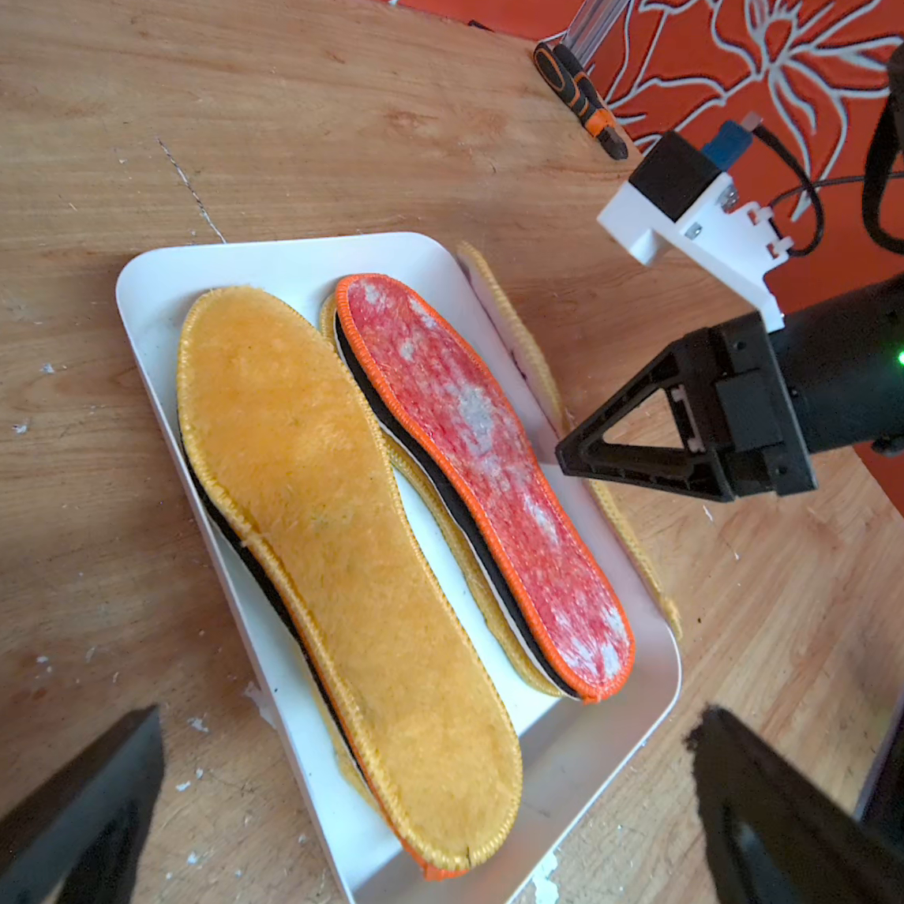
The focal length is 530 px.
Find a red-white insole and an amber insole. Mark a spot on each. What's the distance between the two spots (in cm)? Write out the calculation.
Red-white insole: pixel (489, 484), depth ≈ 27.0 cm
Amber insole: pixel (327, 506), depth ≈ 21.4 cm
Gap across the image ≈ 7.3 cm
Depth gap = 27.0 - 21.4 = 5.6 cm
Distance = √(gap across the image² + depth gap²) = √(7.3² + 5.6²) = 9.2 cm
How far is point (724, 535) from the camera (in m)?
0.39
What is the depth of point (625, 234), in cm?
24.0
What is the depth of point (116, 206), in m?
0.27
